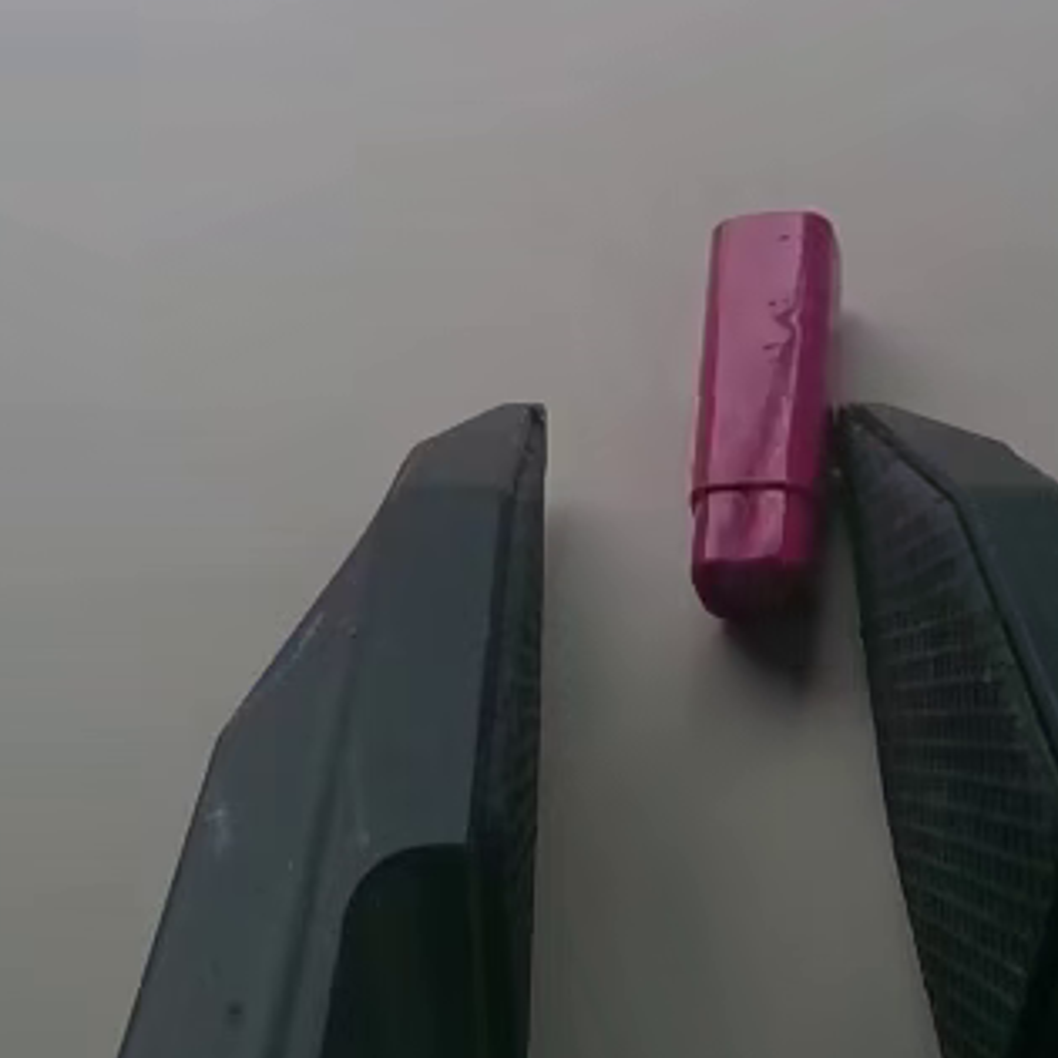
The span of the small red cylindrical plastic cap along its longest direction is 0.034 metres.
The small red cylindrical plastic cap sits 0.102 metres from the camera.
A grasp on the small red cylindrical plastic cap requires a jaw opening of about 0.010 metres.
